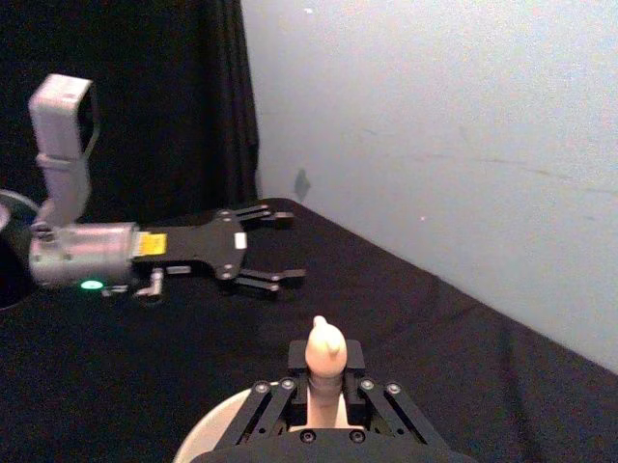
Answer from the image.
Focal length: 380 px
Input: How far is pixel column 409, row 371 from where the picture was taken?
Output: Approximately 14.6 inches
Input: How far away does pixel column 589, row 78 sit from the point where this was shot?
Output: Approximately 13.1 inches
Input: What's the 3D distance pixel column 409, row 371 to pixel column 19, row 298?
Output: Approximately 14.2 inches
